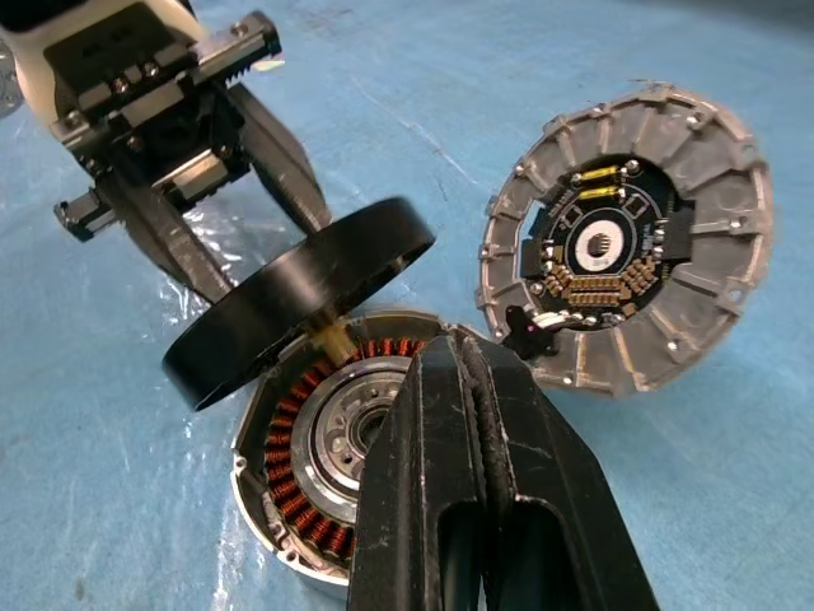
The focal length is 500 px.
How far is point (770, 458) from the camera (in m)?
0.174
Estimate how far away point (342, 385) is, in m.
0.176
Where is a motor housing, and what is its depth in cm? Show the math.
Position in the image: (318, 457)
Edges: (275, 555), (369, 312)
Size in the image = sqrt((369 - 275)**2 + (555 - 312)**2) = 261 px
Actual size ~ 8.6 cm
Distance = focal length * actual size / size in the image = 500 * 8.6 / 261 = 16.5 cm
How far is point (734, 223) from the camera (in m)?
0.122
